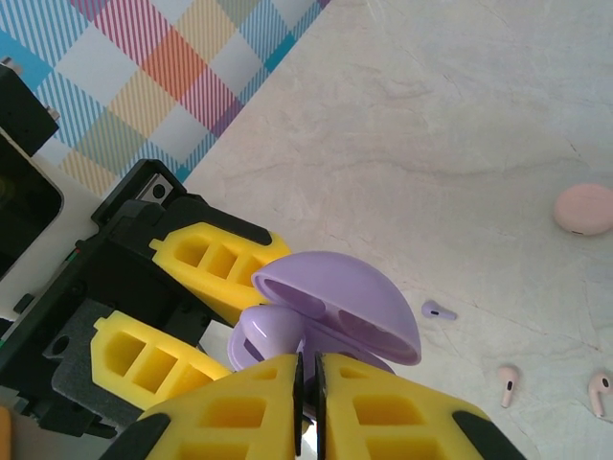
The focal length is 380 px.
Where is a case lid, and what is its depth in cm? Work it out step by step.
Location: (332, 287)
Opposite edges: (276, 260), (418, 332)
Size in pixels = √((418 − 276)² + (332 − 260)²) = 159 px
Actual size ≈ 3.9 cm
Distance from the camera = focal length × actual size ÷ size in pixels = 380 × 3.9 ÷ 159 = 9.3 cm
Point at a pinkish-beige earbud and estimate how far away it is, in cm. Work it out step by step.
Location: (508, 373)
Opposite edges: (508, 366), (508, 406)
Size in pixels = 406 − 366 = 40 px
Actual size ≈ 3.3 cm
Distance from the camera = focal length × actual size ÷ size in pixels = 380 × 3.3 ÷ 40 = 31.4 cm
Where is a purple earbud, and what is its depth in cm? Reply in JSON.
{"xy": [431, 309], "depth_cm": 38.1}
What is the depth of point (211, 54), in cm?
68.3
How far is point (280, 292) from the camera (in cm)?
10.3
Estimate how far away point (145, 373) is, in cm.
10.4
